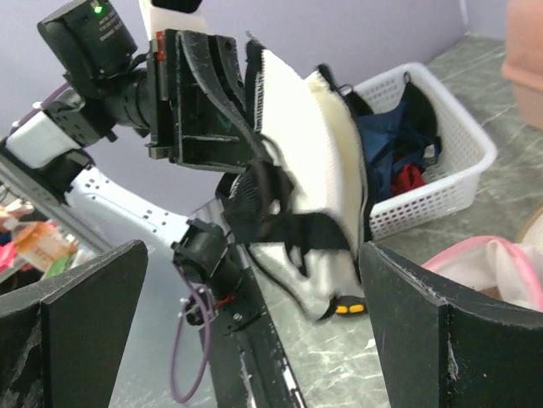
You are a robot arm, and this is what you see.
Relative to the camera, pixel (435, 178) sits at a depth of 602 millimetres.
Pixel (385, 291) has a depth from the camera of 117 millimetres.
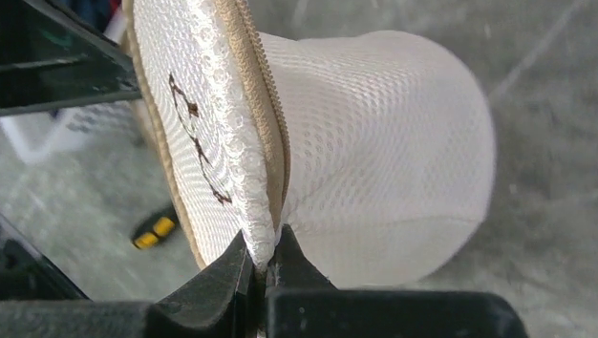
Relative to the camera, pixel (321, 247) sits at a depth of 152 millimetres.
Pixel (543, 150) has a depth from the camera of 253 millimetres.
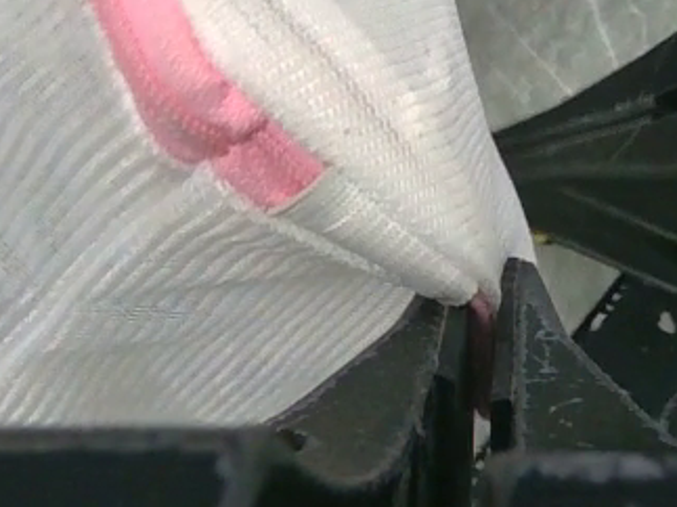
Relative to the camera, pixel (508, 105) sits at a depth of 439 millimetres.
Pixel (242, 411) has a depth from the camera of 143 millimetres.
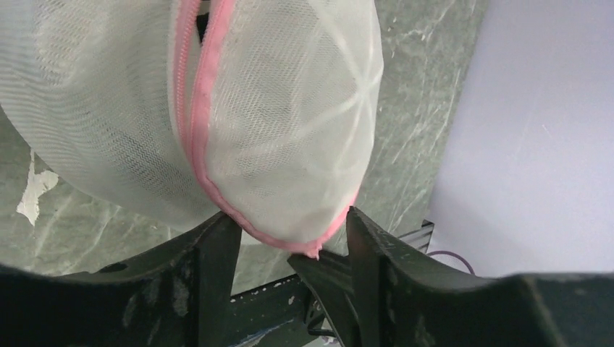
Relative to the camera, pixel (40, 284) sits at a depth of 40 millimetres.
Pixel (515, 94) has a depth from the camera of 562 millimetres.
